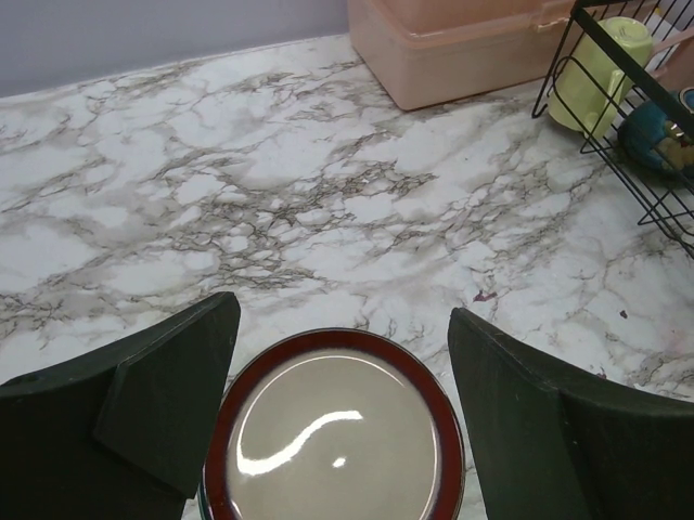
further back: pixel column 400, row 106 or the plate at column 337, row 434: pixel column 400, row 106
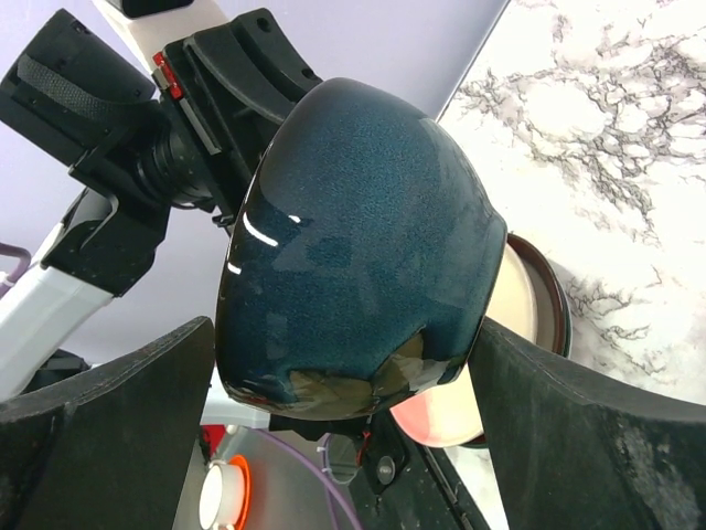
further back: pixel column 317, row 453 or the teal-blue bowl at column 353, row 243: pixel column 317, row 453
